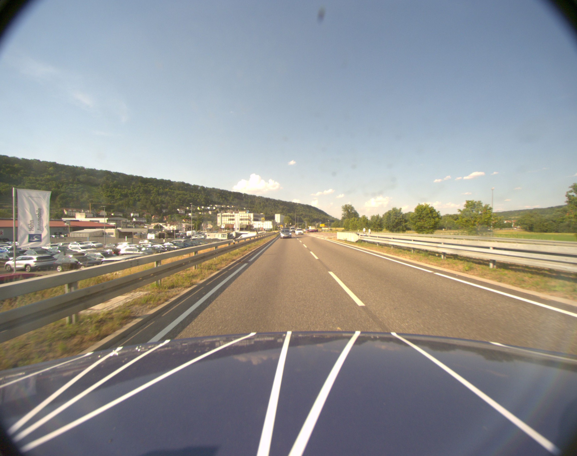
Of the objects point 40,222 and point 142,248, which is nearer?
point 40,222

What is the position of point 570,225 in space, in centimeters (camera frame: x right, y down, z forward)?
(3285, -59, 2366)

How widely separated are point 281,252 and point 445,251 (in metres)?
8.98

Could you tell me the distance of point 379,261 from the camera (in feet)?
33.9

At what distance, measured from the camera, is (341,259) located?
11337 millimetres

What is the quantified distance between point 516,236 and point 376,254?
70.1 ft

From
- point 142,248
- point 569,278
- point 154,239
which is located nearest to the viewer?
point 569,278

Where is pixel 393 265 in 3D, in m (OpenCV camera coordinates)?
(4.81, 1.61, 9.38)

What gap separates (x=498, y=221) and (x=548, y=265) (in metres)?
42.3

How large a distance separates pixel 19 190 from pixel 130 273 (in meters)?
18.2

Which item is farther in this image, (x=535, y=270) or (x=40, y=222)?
(x=40, y=222)

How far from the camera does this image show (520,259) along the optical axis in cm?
548

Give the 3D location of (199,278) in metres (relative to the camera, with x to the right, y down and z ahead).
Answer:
(-2.93, 1.55, 6.55)

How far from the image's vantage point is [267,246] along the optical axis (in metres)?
18.9

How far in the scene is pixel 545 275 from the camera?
4.82 m

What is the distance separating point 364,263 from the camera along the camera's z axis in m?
9.90

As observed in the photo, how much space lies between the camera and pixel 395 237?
42.3 meters

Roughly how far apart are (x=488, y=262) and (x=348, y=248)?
34.7ft

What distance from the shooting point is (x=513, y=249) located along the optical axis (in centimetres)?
1731

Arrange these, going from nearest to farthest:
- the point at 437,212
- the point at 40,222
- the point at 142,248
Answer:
1. the point at 40,222
2. the point at 142,248
3. the point at 437,212

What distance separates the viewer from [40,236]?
14353mm

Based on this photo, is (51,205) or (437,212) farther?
(437,212)

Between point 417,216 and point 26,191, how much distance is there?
62.8m
